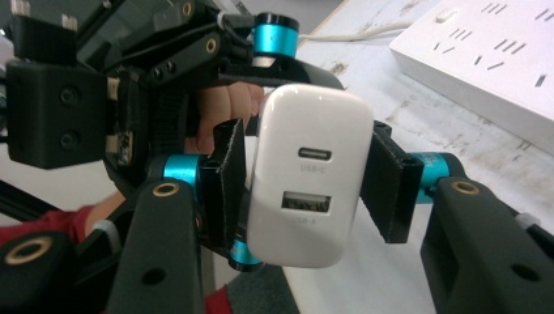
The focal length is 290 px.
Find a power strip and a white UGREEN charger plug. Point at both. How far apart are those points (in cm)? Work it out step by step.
Power strip: pixel (473, 50), depth ≈ 18.3 cm
White UGREEN charger plug: pixel (316, 122), depth ≈ 8.4 cm
Gap in the image plane ≈ 13.0 cm
Depth gap = 18.3 − 8.4 = 9.9 cm
Distance = √(gap in the image plane² + depth gap²) = √(13.0² + 9.9²) = 16.3 cm
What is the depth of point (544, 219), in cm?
12.9
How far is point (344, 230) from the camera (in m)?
0.10
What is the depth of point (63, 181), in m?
1.26
